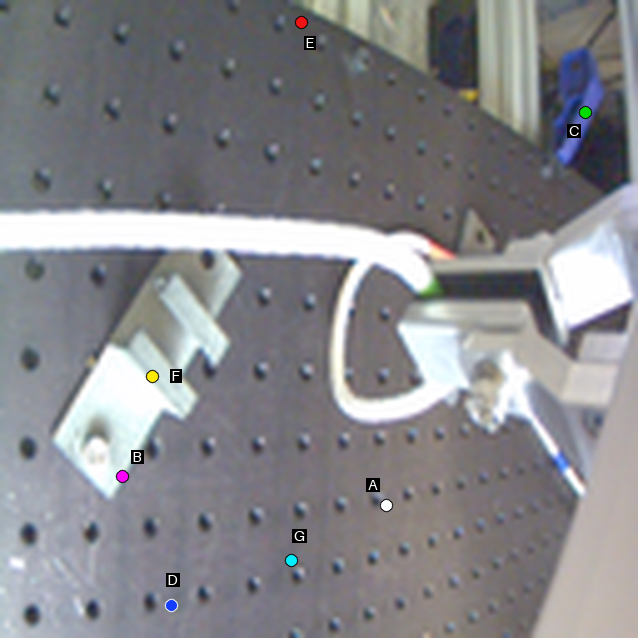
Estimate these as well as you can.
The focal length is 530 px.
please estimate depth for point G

24.4 cm

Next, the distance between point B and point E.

18.1 cm

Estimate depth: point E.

25.1 cm

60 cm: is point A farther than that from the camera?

no

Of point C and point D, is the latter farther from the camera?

no

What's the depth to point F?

17.8 cm

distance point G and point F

10.7 cm

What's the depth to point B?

19.4 cm

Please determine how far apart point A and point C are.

29.1 cm

